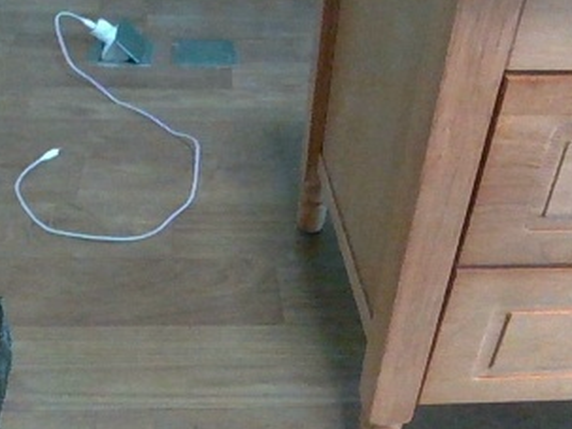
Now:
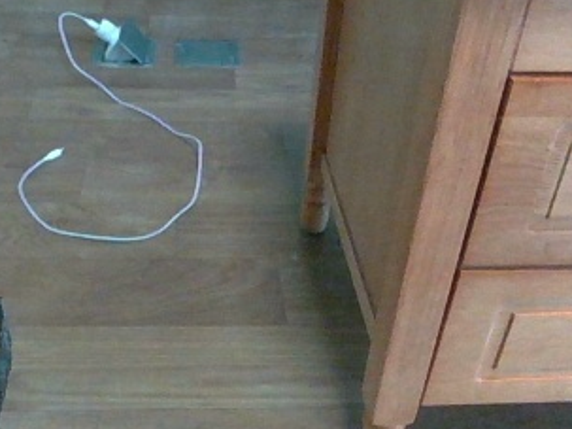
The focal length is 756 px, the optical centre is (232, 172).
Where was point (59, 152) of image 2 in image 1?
[56, 151]
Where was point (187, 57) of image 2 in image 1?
[184, 57]
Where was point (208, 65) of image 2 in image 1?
[205, 64]
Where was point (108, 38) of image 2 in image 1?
[105, 38]
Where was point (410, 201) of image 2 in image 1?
[406, 200]
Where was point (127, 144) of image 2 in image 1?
[124, 144]
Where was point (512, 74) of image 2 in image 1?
[507, 73]
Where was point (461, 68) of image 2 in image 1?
[457, 67]
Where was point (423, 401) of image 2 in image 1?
[420, 400]
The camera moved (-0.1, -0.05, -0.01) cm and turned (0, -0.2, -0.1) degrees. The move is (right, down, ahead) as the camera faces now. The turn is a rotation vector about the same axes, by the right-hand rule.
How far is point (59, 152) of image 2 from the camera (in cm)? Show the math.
Match in image 1: (56, 151)
Lens distortion: small
Without the rotation = (56, 151) rotated by (0, 0.2, 0.1) degrees = (59, 151)
Disparity in y = 151 - 152 = -1 px, too small to triangulate
Depth: about 114.2 cm
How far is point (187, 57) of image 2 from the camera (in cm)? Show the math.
Match in image 1: (184, 57)
Lens distortion: small
Without the rotation = (184, 57) rotated by (0, 0.2, 0.1) degrees = (187, 57)
Disparity in x = 187 - 187 = 0 px, too small to triangulate
Depth: about 144.6 cm
